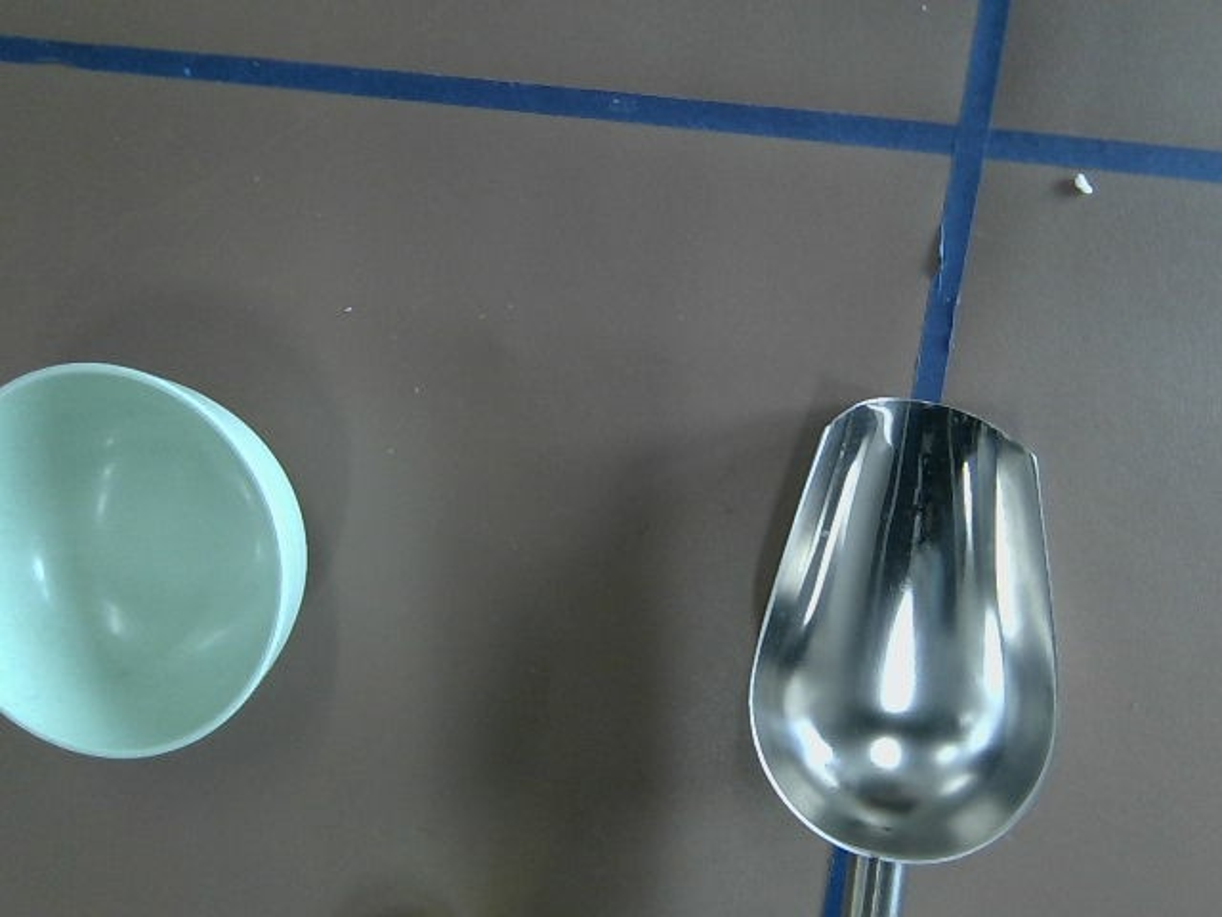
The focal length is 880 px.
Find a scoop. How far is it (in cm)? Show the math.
Location: (905, 652)
Edge pixels: (877, 858), (954, 410)
Span in the image = √((954 - 877)² + (858 - 410)²) = 455 px
Real span ≈ 15.3 cm
Depth = focal length × real span / span in the image = 880 × 15.3 / 455 = 29.6 cm
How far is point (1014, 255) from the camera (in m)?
0.304
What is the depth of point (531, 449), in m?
0.334
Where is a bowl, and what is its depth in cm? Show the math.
Location: (132, 554)
Edge pixels: (153, 377), (153, 755)
Span in the image = 755 - 377 = 378 px
Real span ≈ 13.5 cm
Depth = focal length × real span / span in the image = 880 × 13.5 / 378 = 31.4 cm
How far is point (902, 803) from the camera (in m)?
0.297
